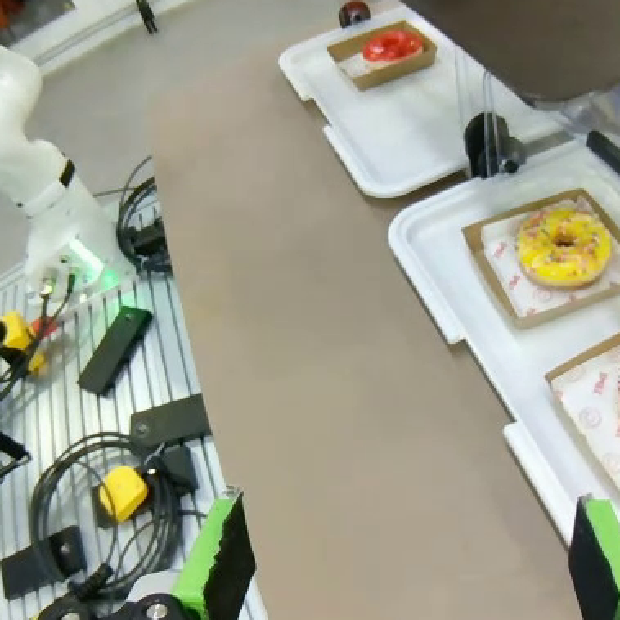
Operator: What distance is the yellow donut from the camera at?
Robot: The depth of the yellow donut is 557 millimetres.
Operator: Can you tell whether the yellow donut is broader than 200 millimetres? (yes/no)
Robot: no
